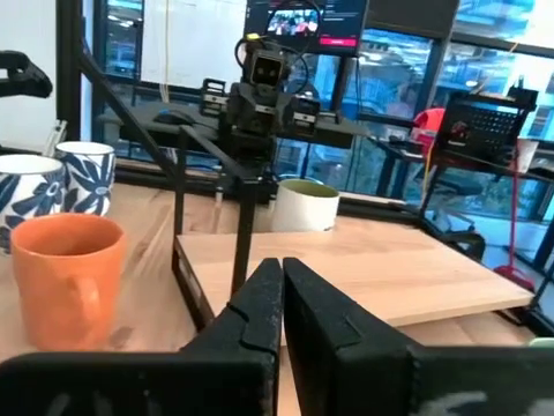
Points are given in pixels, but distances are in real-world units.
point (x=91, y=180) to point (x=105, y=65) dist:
3.3 metres.
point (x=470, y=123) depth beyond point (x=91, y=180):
1.7 metres.
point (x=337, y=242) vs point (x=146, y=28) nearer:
Point (x=337, y=242).
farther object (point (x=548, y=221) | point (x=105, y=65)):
Point (x=548, y=221).
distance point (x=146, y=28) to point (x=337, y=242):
3.3 metres.
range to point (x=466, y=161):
2.3 metres.
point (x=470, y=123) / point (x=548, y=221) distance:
2.2 metres.
